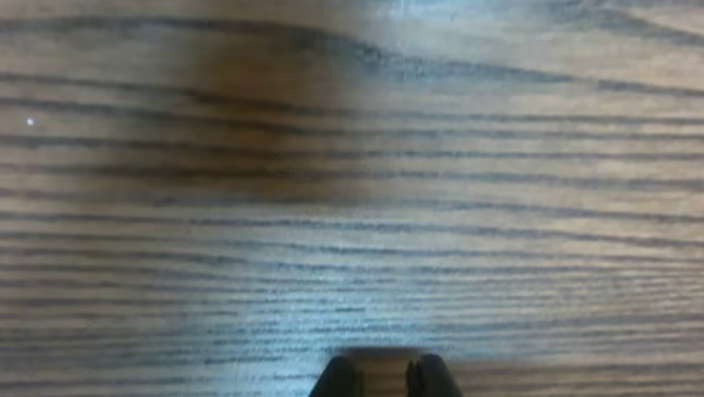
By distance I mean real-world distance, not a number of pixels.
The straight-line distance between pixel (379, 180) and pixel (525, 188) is 3.3 cm.
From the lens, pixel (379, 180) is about 12.3 cm away.
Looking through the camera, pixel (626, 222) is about 12.9 cm away.
